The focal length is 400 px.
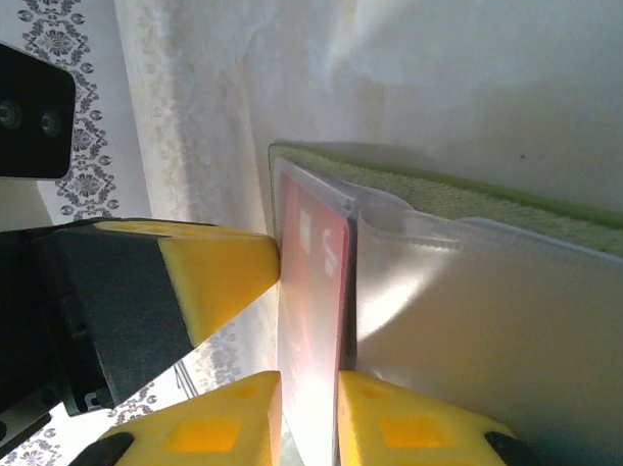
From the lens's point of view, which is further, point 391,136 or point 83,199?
point 83,199

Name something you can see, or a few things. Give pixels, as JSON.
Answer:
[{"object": "greyish see-through pocket", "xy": [492, 328]}]

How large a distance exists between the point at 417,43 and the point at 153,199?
43.4 centimetres

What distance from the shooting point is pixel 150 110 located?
370 millimetres

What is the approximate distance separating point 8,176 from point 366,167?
12.5cm

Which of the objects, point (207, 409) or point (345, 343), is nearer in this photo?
point (207, 409)

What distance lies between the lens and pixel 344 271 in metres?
0.088

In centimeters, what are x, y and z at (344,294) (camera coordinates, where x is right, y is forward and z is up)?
(0.7, 9.0, -1.4)

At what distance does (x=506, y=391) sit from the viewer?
66 mm

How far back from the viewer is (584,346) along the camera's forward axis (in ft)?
0.178

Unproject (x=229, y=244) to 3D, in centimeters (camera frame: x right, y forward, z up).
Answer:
(-2.6, 12.8, -0.4)

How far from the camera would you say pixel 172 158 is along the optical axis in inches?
12.57

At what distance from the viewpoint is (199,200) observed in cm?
25.9

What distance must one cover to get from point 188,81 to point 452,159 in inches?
7.85

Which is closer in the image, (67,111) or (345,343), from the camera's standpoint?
(345,343)

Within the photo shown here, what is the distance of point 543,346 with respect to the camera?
0.193ft

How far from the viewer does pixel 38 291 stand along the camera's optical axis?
12.9 cm

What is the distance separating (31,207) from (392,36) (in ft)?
0.504
